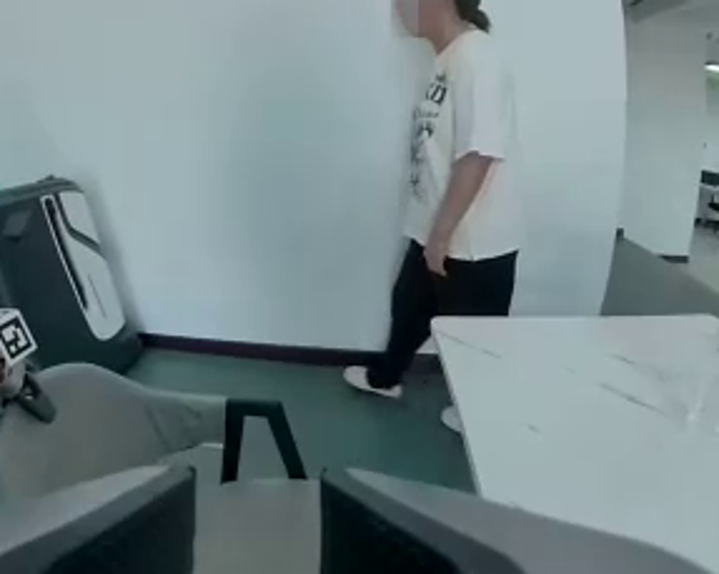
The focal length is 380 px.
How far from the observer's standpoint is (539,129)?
1.479m

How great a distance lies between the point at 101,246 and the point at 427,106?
179.9 cm

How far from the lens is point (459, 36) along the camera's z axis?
104.8 cm

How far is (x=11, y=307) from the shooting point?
1.108 m

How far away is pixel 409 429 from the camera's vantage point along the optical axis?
60.28 inches

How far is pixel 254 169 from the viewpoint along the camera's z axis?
160.2 centimetres

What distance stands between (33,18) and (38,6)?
77 mm

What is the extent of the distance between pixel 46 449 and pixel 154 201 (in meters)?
1.543

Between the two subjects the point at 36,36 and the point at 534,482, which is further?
the point at 36,36

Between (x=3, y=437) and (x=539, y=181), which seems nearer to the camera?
(x=3, y=437)

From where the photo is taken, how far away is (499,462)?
0.436 metres

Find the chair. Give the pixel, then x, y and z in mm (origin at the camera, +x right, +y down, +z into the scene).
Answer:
[116, 409], at (-431, 228, 572)

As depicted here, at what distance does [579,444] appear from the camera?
1.501 feet

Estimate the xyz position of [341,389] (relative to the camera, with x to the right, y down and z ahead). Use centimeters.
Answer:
(-7.2, 48.2, 175.7)

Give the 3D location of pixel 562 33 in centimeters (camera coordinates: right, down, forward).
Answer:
(84.8, -97.8, 133.6)

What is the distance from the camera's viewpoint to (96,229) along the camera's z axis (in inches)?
68.91

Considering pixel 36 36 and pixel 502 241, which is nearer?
pixel 502 241

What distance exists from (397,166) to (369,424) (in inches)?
42.37
